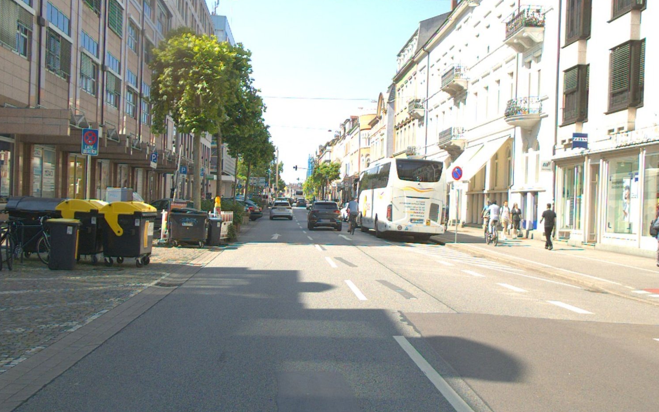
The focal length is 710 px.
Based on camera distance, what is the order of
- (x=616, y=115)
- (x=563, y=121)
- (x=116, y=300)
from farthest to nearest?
1. (x=563, y=121)
2. (x=616, y=115)
3. (x=116, y=300)

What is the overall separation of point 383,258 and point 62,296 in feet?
32.7

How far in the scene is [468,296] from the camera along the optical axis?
12.1 metres

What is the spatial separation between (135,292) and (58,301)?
1.48 m

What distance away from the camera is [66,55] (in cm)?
3438

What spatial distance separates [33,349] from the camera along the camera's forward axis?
7.05 metres

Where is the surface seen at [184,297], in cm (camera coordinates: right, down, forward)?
(-231, 140, 1126)

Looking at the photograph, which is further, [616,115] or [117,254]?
[616,115]

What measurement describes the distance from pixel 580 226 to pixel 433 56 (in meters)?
32.9

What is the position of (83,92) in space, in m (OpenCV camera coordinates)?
(-13.22, -5.80, 37.77)

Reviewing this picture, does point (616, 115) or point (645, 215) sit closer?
point (645, 215)

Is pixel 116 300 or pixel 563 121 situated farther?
pixel 563 121

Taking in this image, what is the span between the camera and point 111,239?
16.3m

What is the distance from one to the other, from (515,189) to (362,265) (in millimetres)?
22857

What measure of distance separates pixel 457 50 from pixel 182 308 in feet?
148

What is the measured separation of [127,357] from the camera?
6.70 meters

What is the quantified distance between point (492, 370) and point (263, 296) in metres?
5.48

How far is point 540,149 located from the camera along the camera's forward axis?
34.6 meters

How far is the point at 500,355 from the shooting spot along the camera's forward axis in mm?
7248

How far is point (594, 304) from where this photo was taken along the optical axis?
473 inches

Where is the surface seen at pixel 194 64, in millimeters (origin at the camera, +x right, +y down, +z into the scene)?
(-4876, -4849, 25456)

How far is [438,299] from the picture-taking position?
1125 centimetres

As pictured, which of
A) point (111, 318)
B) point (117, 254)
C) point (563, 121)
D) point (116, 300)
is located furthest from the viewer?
point (563, 121)
